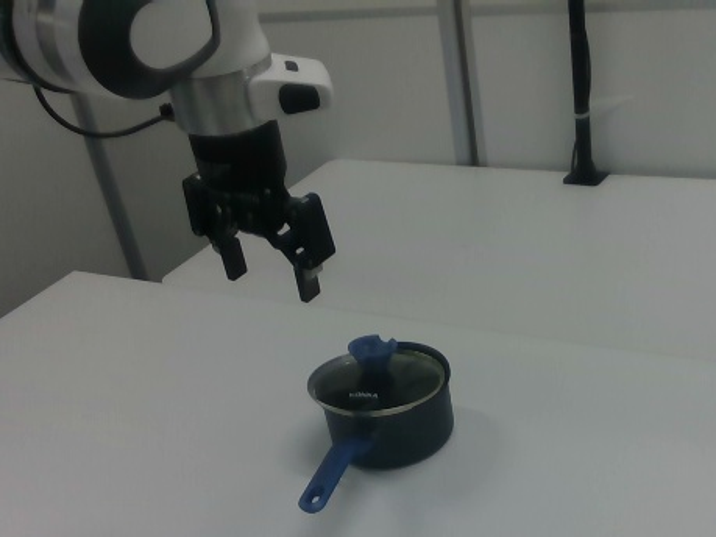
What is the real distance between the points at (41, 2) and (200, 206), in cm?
25.3
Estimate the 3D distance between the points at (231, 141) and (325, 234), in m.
0.110
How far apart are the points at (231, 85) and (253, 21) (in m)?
0.053
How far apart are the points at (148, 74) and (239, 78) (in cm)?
9.6
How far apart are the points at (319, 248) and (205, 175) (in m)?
0.113
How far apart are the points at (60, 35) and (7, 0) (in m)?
0.061
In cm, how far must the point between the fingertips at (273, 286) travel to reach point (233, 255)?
5.0
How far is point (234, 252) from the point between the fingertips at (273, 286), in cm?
5.1
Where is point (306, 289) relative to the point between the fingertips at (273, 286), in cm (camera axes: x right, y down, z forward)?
3.6, 0.6, -3.6
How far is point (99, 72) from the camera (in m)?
0.643
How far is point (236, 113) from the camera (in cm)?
75.1
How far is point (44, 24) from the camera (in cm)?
64.3
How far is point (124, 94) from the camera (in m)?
0.664
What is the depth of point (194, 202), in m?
0.868
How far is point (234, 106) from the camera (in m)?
0.748
